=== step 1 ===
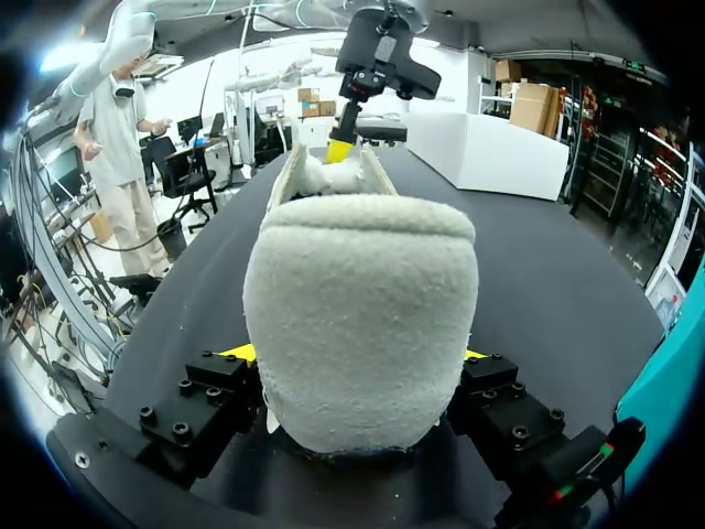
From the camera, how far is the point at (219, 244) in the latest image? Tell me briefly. Around 0.241 metres.
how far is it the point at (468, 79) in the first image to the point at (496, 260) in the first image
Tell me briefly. 5.090 metres or so.
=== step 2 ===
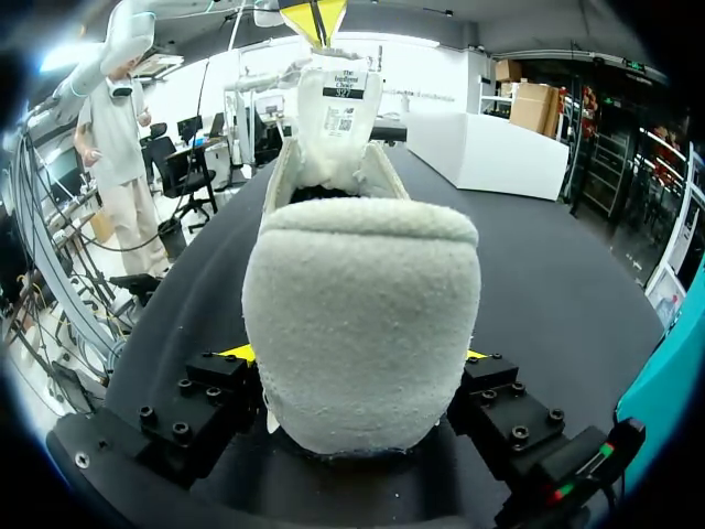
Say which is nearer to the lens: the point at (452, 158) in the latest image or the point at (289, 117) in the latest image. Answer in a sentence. That would be the point at (452, 158) in the latest image.
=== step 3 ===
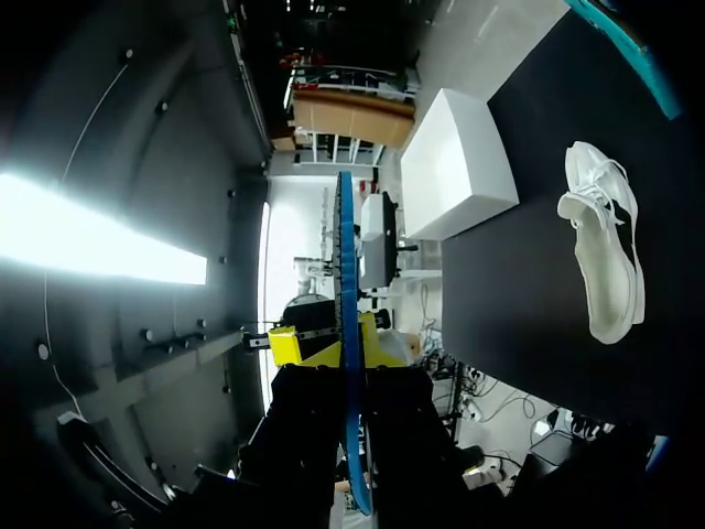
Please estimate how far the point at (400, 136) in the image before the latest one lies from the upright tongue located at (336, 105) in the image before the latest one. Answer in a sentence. I'd say 1.477 metres.
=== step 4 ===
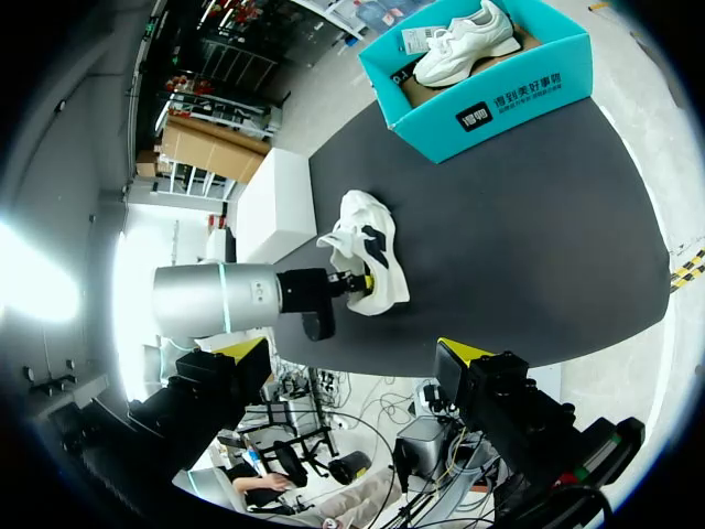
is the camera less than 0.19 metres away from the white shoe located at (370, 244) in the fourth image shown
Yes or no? no
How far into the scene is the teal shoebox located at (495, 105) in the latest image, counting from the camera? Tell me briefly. Somewhere near 0.253 metres.
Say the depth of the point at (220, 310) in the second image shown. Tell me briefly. Roughly 0.164 metres from the viewpoint.
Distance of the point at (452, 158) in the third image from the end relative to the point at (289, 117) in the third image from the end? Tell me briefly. Around 4.357 metres, point to point.
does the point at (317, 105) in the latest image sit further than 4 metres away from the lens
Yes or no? no
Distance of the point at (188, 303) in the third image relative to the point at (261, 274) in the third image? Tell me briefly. Looks like 1.766 metres.
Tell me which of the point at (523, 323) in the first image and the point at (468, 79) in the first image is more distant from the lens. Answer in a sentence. That would be the point at (468, 79) in the first image.
